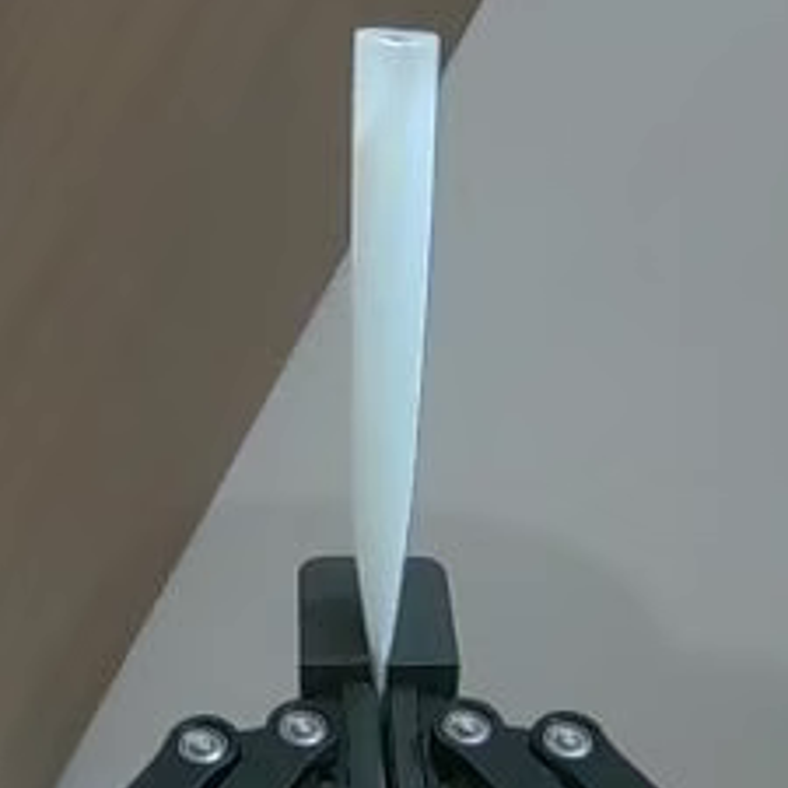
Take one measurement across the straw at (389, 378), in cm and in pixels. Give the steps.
True size ≈ 7.3 cm
Opposite edges: (383, 670), (397, 29)
Size in pixels = √((397 − 383)² + (670 − 29)²) = 641 px
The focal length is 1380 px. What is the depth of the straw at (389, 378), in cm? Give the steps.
Depth = focal length × true size ÷ size in pixels = 1380 × 7.3 ÷ 641 = 15.7 cm
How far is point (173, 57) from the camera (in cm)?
47.0
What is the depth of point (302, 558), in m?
0.724
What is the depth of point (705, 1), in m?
0.675
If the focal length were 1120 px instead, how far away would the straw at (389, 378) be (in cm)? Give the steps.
Depth = focal length × true size ÷ size in pixels = 1120 × 7.3 ÷ 641 = 12.8 cm
